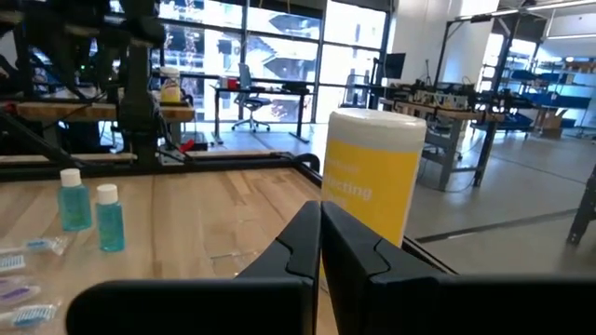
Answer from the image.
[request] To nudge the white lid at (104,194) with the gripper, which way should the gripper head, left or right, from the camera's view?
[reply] left
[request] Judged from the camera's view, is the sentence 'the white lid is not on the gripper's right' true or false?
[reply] true
